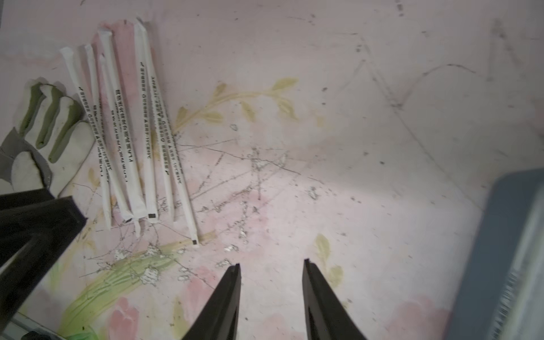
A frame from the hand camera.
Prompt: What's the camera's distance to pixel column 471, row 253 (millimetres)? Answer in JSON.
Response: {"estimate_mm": 166}

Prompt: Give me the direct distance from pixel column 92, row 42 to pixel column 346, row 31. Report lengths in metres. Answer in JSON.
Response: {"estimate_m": 0.329}

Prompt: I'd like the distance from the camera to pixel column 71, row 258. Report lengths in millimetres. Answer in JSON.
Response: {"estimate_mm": 263}

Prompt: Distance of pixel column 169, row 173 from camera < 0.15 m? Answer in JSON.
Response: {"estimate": false}

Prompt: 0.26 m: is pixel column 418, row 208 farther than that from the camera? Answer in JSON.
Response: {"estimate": false}

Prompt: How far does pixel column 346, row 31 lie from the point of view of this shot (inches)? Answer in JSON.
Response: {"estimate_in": 7.6}

